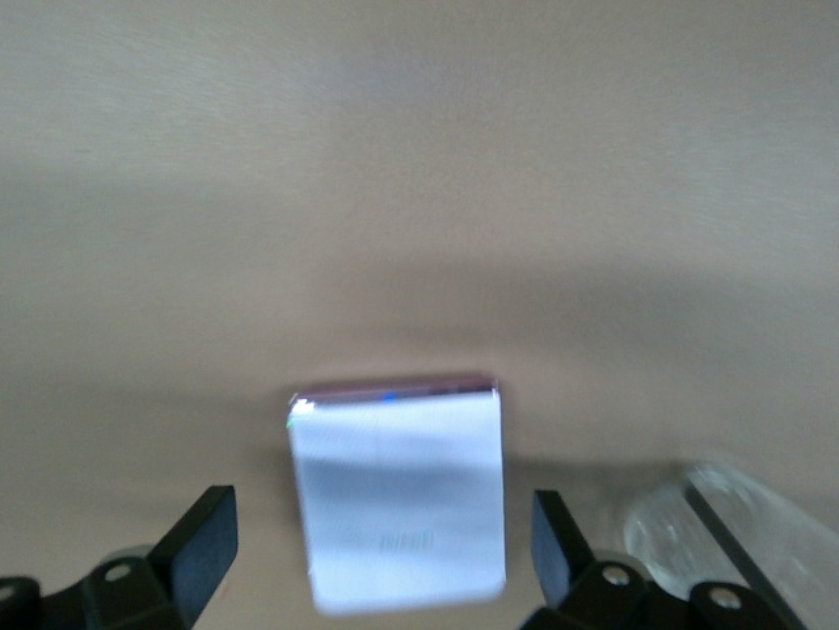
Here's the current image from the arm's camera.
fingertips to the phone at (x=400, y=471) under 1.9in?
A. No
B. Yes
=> B.
